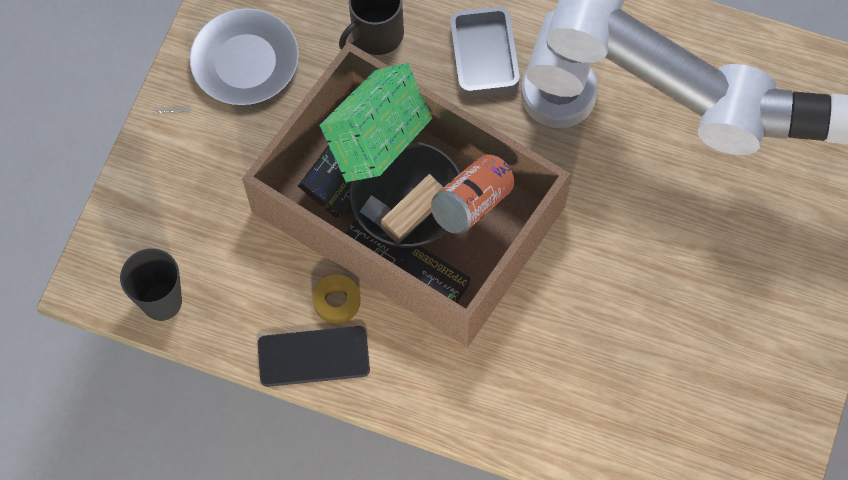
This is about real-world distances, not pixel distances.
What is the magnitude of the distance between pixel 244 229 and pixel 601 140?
0.545m

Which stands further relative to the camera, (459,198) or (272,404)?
(272,404)

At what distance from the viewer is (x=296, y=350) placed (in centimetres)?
238.4

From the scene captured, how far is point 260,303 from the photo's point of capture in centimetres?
242.0

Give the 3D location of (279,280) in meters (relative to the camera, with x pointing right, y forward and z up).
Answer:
(-0.209, 2.433, -0.059)

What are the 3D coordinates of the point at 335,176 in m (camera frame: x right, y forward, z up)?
(-0.128, 2.442, 0.092)

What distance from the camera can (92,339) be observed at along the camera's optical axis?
3.085 meters

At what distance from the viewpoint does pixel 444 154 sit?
2.402 m

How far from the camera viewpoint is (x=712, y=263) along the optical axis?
243.1cm

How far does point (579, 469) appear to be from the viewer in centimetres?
232.1

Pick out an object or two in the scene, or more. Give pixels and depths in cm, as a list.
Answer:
- tray (484,53): 256.2 cm

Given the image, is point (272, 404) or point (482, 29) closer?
point (482, 29)

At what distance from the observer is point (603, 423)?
2.344 meters

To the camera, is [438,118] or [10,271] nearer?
[438,118]

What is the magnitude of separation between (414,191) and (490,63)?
30.4 centimetres

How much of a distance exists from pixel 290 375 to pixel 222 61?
515 millimetres

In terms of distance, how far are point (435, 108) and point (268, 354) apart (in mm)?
425

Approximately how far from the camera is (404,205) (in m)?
2.350
